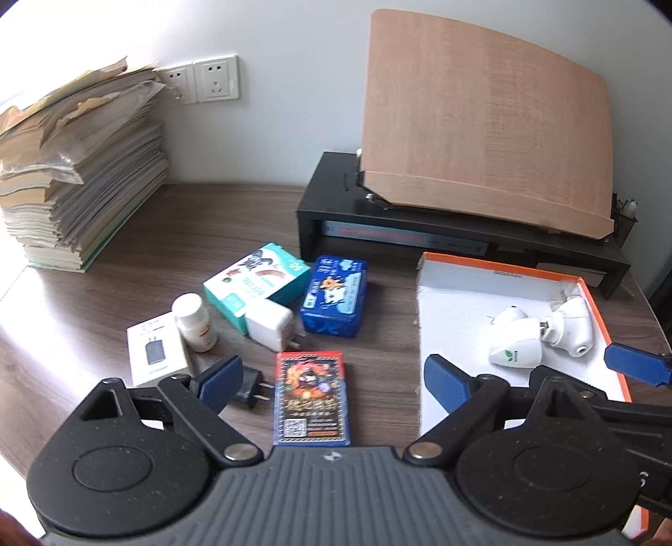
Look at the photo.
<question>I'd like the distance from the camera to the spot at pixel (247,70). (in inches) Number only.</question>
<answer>16.4</answer>
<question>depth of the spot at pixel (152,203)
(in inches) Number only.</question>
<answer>20.3</answer>
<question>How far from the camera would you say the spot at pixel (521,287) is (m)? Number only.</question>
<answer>0.343</answer>
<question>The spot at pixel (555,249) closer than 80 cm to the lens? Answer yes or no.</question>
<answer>Yes</answer>
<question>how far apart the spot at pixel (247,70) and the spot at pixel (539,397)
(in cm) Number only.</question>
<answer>55.9</answer>
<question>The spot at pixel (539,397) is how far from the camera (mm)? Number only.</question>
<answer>76</answer>
